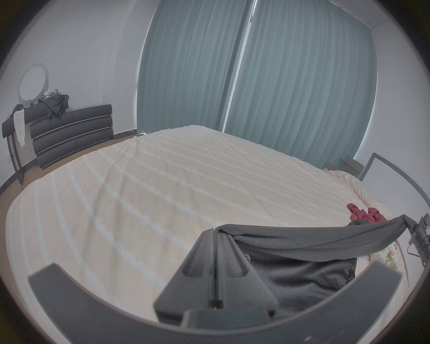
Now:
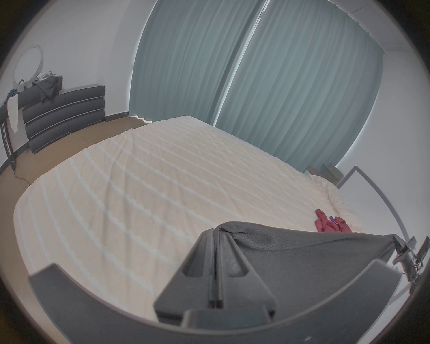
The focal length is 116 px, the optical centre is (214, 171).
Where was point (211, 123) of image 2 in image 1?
[219, 130]
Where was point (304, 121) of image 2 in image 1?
[314, 115]
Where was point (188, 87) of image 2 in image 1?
[192, 98]
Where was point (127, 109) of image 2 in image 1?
[135, 127]
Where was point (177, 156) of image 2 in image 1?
[185, 158]
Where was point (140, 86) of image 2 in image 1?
[145, 103]
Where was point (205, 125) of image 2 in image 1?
[213, 131]
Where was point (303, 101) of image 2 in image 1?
[309, 95]
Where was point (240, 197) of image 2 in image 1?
[266, 197]
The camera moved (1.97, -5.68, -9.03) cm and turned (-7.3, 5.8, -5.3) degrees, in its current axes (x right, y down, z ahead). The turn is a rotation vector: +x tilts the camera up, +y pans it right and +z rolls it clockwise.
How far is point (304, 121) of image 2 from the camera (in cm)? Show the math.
Same point in image 1: (314, 115)
Lens distortion: too large to triangulate
Estimated depth ≈ 107.6 cm
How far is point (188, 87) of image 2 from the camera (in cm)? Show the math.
Same point in image 1: (192, 98)
Lens distortion: too large to triangulate
Estimated depth ≈ 124.6 cm
